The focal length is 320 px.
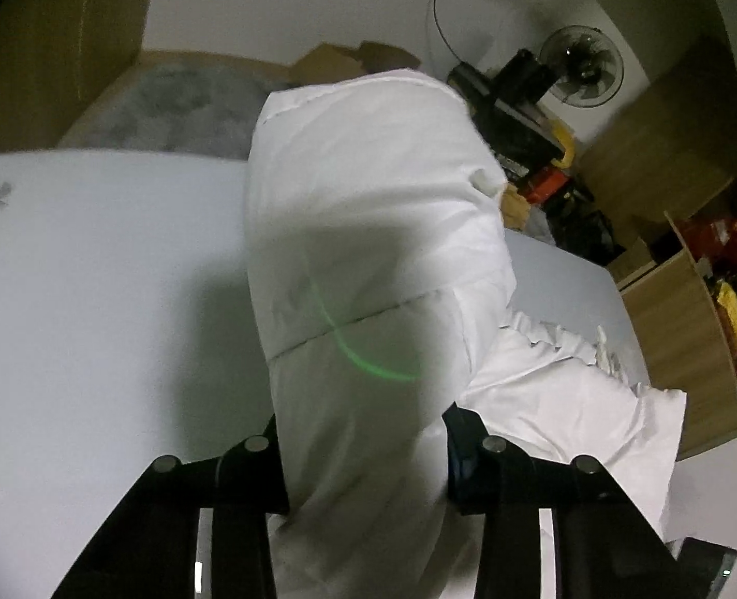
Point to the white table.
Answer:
[98, 274]

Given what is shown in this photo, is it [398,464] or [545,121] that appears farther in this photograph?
[545,121]

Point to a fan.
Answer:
[584, 64]

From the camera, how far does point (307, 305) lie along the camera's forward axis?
8.9 cm

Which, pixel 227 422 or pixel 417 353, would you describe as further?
pixel 227 422

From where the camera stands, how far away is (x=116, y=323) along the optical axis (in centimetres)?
15.8

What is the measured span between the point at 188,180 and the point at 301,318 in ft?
0.798

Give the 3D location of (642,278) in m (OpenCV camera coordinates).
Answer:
(1.426, -0.110, 1.186)

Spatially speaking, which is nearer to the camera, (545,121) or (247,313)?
(247,313)

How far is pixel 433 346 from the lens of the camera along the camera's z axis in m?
0.081

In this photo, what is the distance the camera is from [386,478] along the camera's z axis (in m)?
0.072

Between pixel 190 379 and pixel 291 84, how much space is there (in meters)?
1.316

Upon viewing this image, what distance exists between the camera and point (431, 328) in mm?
82

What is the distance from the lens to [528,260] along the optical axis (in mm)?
435

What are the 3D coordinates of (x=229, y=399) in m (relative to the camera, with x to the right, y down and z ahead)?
(-0.088, 0.063, 0.178)

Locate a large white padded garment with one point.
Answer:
(377, 222)

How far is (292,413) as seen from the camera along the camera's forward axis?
0.082 meters

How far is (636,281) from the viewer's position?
1.221 m

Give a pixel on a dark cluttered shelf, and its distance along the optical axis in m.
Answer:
(527, 129), 1.063 m

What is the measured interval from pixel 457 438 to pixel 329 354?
0.136ft
